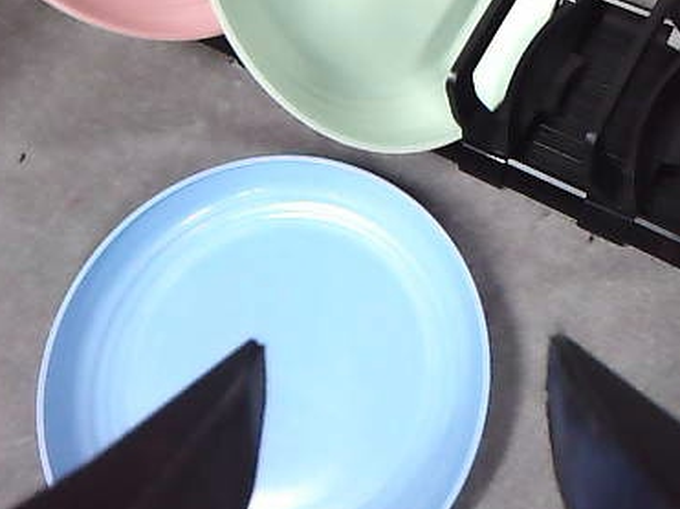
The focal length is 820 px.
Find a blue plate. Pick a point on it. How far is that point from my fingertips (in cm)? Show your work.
Where the fingertips would meet: at (408, 365), depth ≈ 12.3 cm
Blue plate: at (307, 257), depth ≈ 39.6 cm
Forward = object depth − fingertip depth = 39.6 − 12.3 = 27.3 cm
Right of the fingertips ≈ -4.6 cm
Down from the fingertips ≈ 1.3 cm
Distance = √(forward² + right² + down²) = √(27.3² + (-4.6)² + 1.3²) = 27.7 cm
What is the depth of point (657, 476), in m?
0.081
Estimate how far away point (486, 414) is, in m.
0.338
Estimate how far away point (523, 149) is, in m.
0.400
